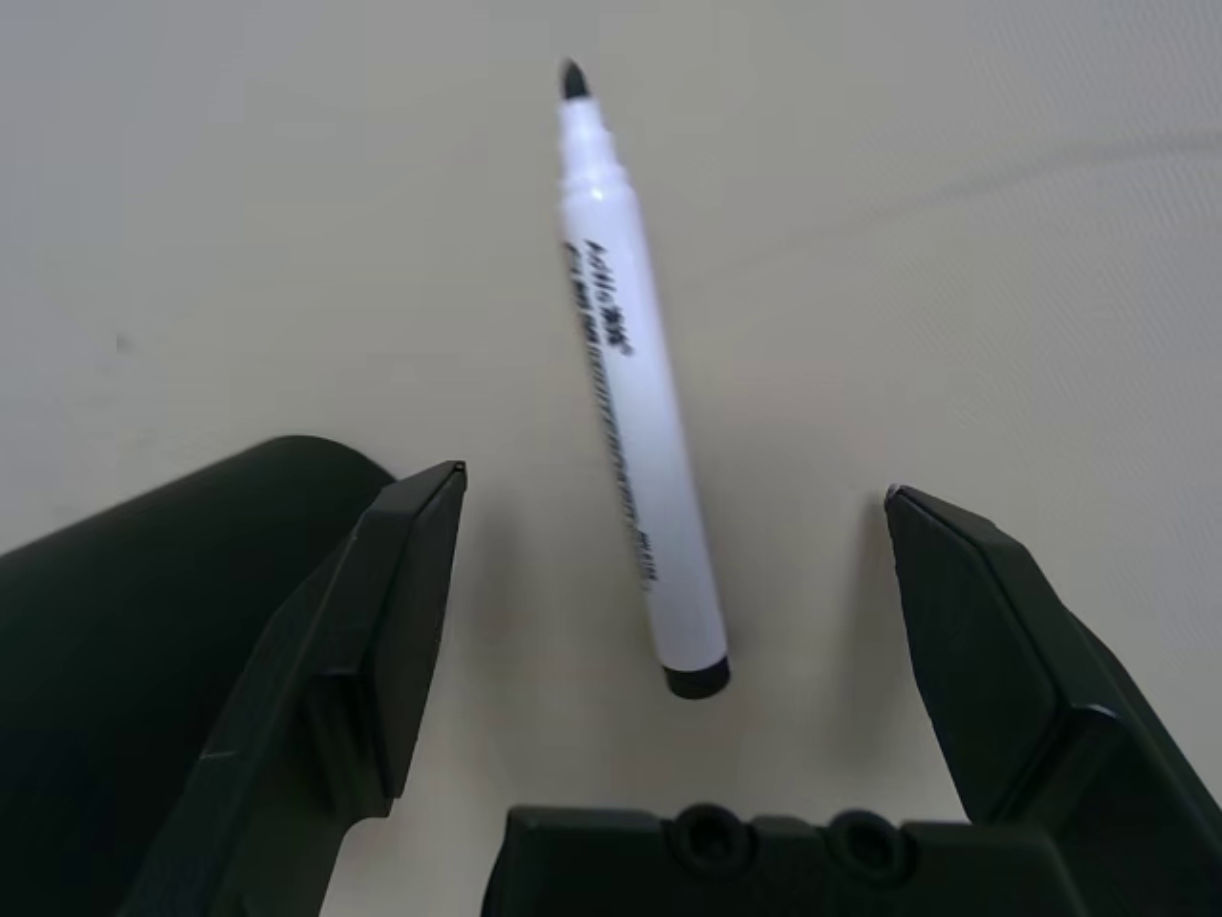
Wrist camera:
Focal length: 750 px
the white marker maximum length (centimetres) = 12.2
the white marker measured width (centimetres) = 1.4
